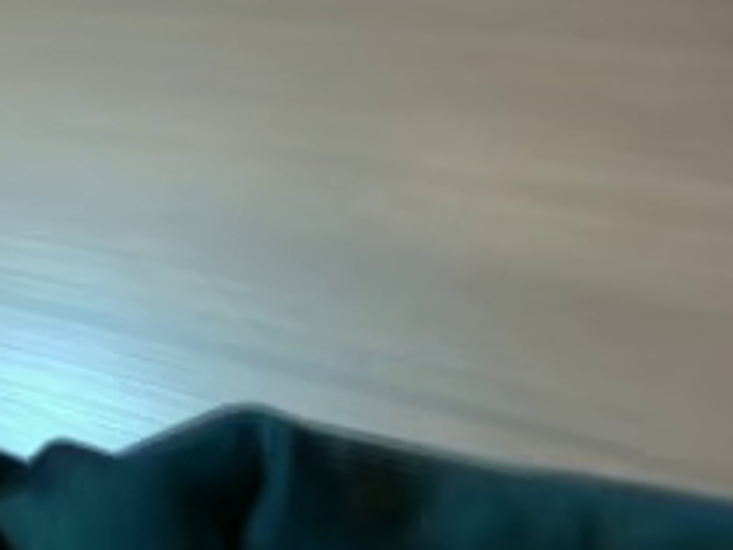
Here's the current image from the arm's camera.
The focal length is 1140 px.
How far apart, point to point, are the surface at (622, 415) and the surface at (289, 404)? Round it. 0.08 m.
Please verify whether the lens is less than 0.1 m from the surface at (664, 485). No.
Length of the straight line joining the surface at (555, 253) and the surface at (720, 89)? Round it. 0.06 m.
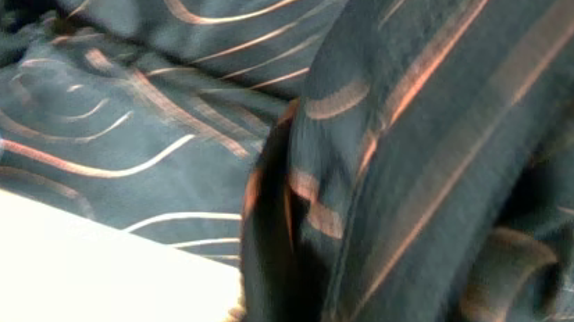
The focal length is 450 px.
How far apart, point to point, are the surface at (217, 118) and the surface at (71, 14)? Round it. 0.06 m.
Please verify whether the lens is less than 0.1 m from the surface at (217, 118). No.
Length of the straight line joining the surface at (74, 49) and the surface at (189, 40)? Round it. 0.04 m.
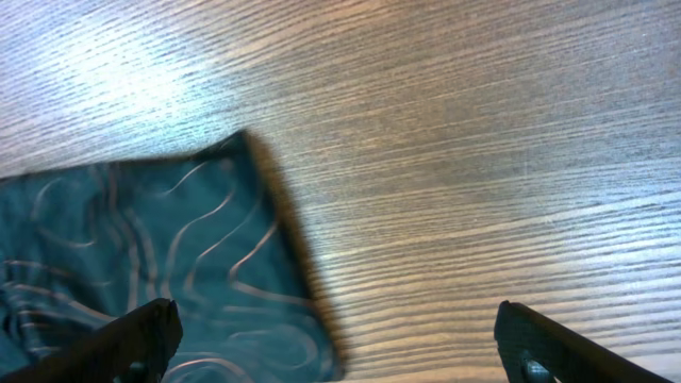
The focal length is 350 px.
How far apart, point to point, are the surface at (219, 267) and the surface at (585, 92)? Round it. 0.23 m.
Please verify whether the lens is less than 0.5 m from the surface at (366, 326). Yes.
Length of the straight line joining the surface at (366, 326) and the surface at (409, 363)? Round it. 0.04 m.
